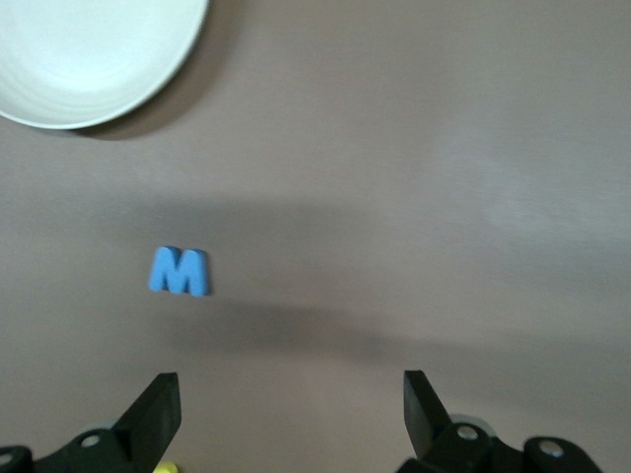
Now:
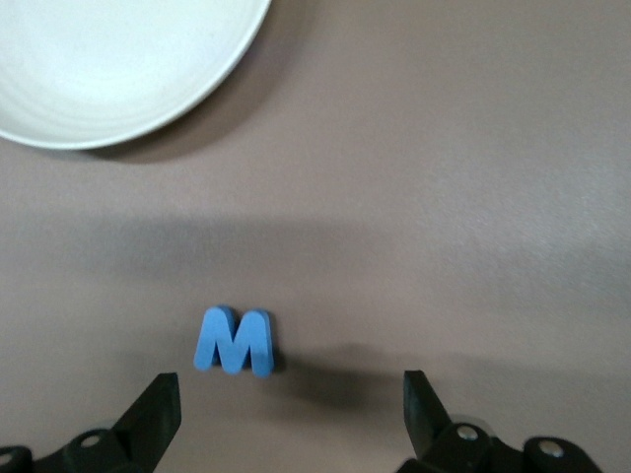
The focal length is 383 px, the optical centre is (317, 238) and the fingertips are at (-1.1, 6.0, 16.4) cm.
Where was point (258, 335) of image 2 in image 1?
[194, 266]
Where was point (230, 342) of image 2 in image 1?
[173, 271]
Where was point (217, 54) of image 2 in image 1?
[166, 59]
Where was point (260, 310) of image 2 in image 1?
[196, 249]
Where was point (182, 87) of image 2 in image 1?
[140, 83]
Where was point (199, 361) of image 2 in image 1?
[152, 284]
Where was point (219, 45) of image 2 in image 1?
[167, 52]
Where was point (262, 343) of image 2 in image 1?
[197, 272]
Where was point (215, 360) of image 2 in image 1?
[163, 284]
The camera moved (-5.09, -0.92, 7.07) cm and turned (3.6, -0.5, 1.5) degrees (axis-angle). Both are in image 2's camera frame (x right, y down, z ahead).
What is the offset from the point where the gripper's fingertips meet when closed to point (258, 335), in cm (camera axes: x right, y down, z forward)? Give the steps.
Match in image 1: (194, 266)
Lens distortion: small
With the camera's turn undone = (194, 266) rotated by (-3.6, 0.5, -1.5) degrees = (198, 293)
Disparity in x = 198 − 258 = -60 px
Pixels from centre = 198 − 317 = -119 px
Depth = (focal length × move right − pixels from centre × move ahead) ÷ disparity = (383 × (-5.09) − (-119) × 7.07) ÷ (-60) = (-1949.47 − (-841.33)) ÷ (-60) = -1108.14 ÷ (-60) = 18.5 cm
Right of the camera = (x − centre x) × depth ÷ focal length = (258 − 317) × 18.5 ÷ 383 = -2.8 cm
Down from the camera = (y − centre y) × depth ÷ focal length = (335 − 238) × 18.5 ÷ 383 = 4.7 cm
From the fingertips = (right, down, depth) − fingertips = (-2.8, 4.7, 18.5) − (-1.1, 6.0, 16.4) = (-1.7, -1.3, 2.1) cm
Between the fingers? no
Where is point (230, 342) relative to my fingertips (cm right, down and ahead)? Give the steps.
Match in image 1: (173, 271)
Lens distortion: small
With the camera's turn undone = (173, 271) rotated by (-3.6, 0.5, -1.5) degrees = (177, 299)
Disparity in x = 177 − 230 = -53 px
Pixels from centre = 177 − 317 = -140 px
Depth = (focal length × move right − pixels from centre × move ahead) ÷ disparity = (383 × (-5.09) − (-140) × 7.07) ÷ (-53) = (-1949.47 − (-989.8)) ÷ (-53) = -959.67 ÷ (-53) = 18.1 cm
Right of the camera = (x − centre x) × depth ÷ focal length = (230 − 317) × 18.1 ÷ 383 = -4.1 cm
Down from the camera = (y − centre y) × depth ÷ focal length = (342 − 238) × 18.1 ÷ 383 = 4.9 cm
From the fingertips = (right, down, depth) − fingertips = (-4.1, 4.9, 18.1) − (-1.1, 6.0, 16.4) = (-3.0, -1.1, 1.7) cm
Between the fingers? no
